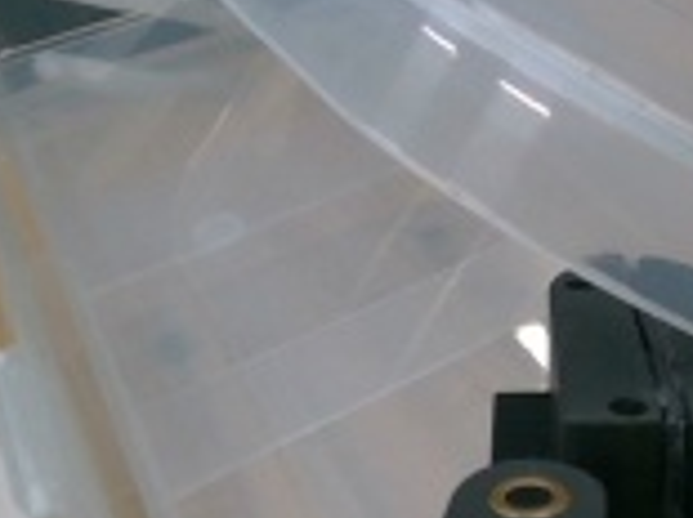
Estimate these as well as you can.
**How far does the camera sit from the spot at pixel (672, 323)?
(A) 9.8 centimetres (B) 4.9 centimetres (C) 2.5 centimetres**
(A)

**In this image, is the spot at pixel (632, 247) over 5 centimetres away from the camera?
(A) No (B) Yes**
(B)

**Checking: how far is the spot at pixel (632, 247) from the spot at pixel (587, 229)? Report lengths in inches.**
0.2 inches

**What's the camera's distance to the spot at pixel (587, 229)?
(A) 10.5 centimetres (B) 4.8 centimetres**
(A)

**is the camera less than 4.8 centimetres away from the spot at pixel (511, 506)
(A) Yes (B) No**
(B)

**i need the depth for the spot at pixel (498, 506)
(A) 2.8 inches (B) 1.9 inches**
(A)

